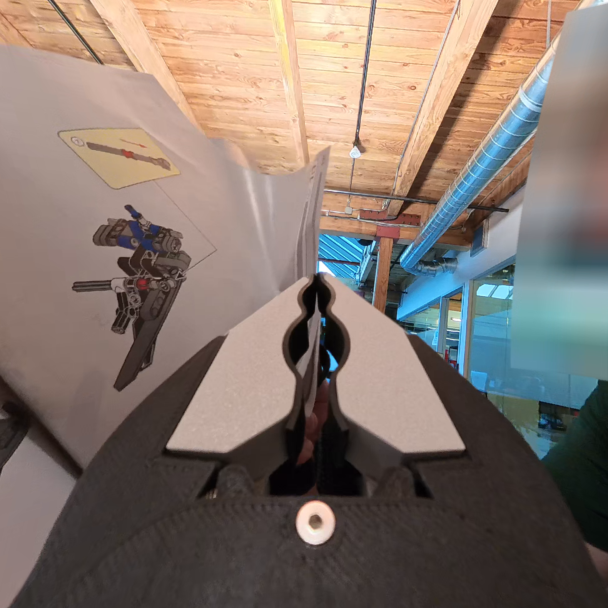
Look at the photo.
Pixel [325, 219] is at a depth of 475.2 centimeters.
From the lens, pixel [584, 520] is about 35.7 centimeters away.
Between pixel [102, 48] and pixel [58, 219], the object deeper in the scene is pixel [102, 48].
